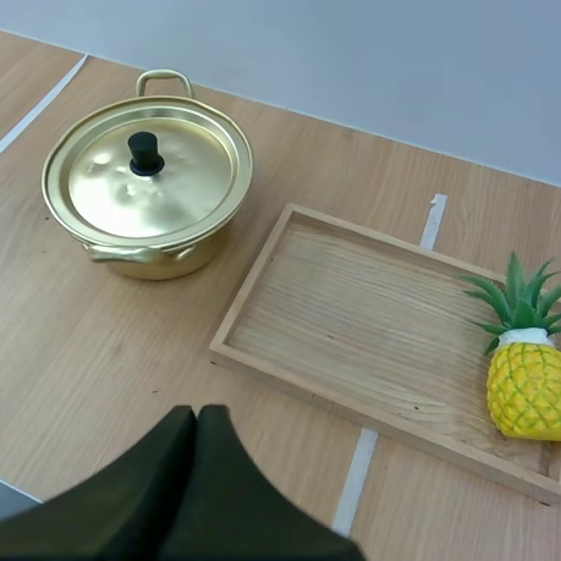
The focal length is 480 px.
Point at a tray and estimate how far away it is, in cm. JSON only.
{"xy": [372, 317], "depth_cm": 38.7}
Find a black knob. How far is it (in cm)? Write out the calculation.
Pixel: (146, 152)
Edges: (137, 132), (150, 175)
Apparent span = √((150 − 137)² + (175 − 132)²) = 45 px
Physical span ≈ 3.4 cm
Distance from the camera = focal length × physical span / apparent span = 480 × 3.4 / 45 = 36.3 cm
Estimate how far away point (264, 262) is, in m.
0.40
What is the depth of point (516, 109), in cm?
42.9
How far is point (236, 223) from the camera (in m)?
0.45
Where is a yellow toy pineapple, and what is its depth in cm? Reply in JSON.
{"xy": [534, 385], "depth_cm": 30.0}
